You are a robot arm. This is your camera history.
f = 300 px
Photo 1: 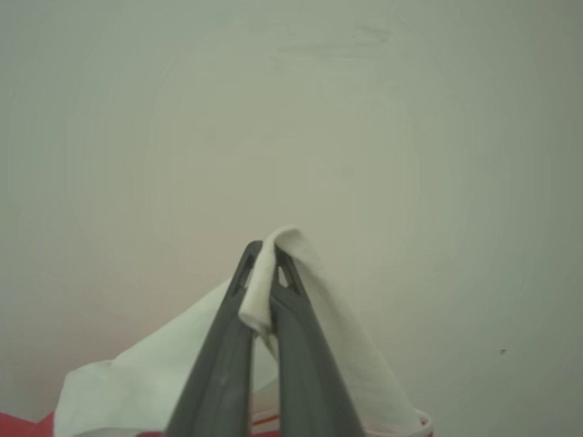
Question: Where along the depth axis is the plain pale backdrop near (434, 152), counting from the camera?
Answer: ~293 millimeters

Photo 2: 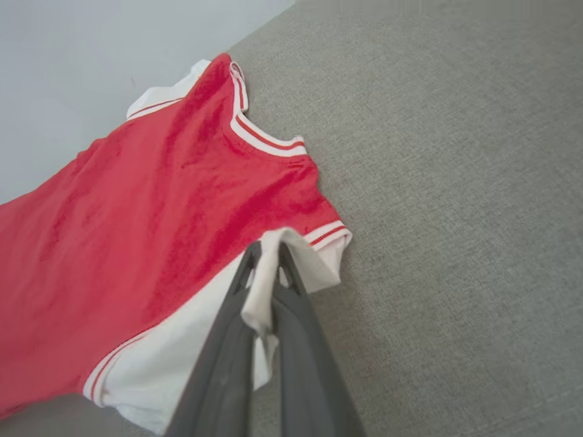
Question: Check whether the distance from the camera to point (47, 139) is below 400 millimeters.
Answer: no

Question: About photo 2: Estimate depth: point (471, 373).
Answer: ~129 millimeters

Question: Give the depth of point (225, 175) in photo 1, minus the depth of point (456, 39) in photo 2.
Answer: 88 millimeters

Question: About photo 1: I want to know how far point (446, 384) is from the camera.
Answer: ~294 millimeters

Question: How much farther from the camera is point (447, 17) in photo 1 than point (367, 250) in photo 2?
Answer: 102 millimeters

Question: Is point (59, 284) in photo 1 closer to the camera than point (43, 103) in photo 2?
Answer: yes

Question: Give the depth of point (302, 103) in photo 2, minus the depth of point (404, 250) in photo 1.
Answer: -43 millimeters

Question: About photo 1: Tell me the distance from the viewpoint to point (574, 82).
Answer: ~278 millimeters

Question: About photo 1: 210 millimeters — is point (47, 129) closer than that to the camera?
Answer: no

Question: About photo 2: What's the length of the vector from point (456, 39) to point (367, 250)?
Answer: ~168 millimeters

